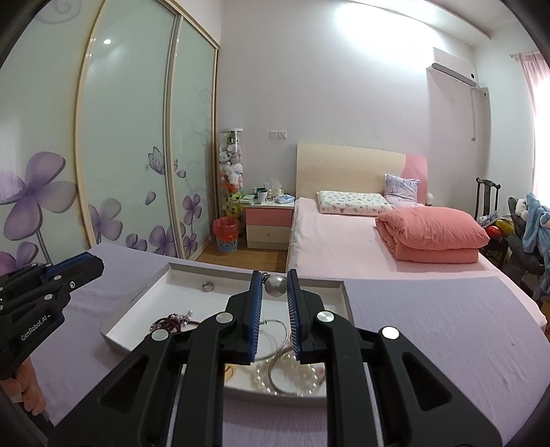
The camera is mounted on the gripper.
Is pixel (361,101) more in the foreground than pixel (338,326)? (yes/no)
no

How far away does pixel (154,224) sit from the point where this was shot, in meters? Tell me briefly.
Roughly 1.31 metres from the viewpoint.

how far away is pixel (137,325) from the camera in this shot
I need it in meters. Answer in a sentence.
I'd estimate 0.25 metres.

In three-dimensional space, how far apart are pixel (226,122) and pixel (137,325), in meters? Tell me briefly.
approx 2.22 metres

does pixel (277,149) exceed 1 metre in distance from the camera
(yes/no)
yes

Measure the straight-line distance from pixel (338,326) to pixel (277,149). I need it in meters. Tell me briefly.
About 2.18 metres.

